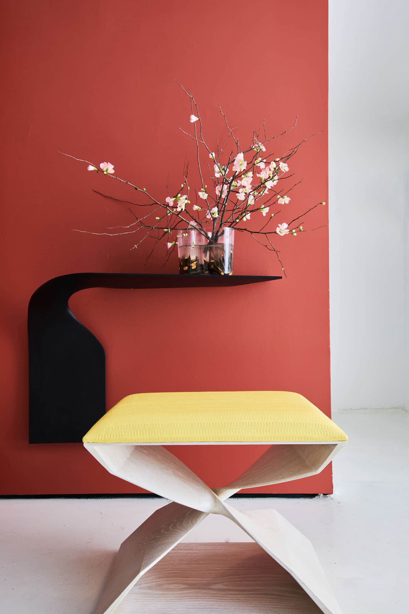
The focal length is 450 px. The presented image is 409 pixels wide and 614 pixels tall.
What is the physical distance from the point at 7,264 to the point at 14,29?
1.11 m

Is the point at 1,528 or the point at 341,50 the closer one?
the point at 1,528

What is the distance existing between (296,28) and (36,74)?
4.07 feet

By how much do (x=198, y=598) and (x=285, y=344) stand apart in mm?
1138

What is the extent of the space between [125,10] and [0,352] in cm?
171

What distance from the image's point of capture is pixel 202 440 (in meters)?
1.09

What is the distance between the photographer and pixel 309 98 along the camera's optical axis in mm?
2122

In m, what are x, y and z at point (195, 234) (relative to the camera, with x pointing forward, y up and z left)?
(1.88, 0.30, 0.04)

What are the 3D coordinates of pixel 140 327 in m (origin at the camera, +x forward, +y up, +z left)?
(2.12, -0.10, 0.30)

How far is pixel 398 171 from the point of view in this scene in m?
4.05

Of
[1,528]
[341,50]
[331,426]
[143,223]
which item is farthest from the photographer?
[341,50]

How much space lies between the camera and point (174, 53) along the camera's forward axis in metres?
2.14

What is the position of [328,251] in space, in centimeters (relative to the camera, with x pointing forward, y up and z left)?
(210, 26, -58)

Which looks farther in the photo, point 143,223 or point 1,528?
point 143,223

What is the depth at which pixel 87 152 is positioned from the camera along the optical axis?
7.03 ft

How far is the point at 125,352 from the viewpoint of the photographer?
2.12 metres

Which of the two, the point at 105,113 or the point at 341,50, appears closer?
the point at 105,113

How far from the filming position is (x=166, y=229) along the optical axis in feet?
6.26

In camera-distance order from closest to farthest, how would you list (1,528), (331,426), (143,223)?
(331,426), (1,528), (143,223)

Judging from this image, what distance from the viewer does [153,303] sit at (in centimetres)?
212

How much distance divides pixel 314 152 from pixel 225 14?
30.3 inches

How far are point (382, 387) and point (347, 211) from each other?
5.35ft

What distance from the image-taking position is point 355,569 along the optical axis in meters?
1.45
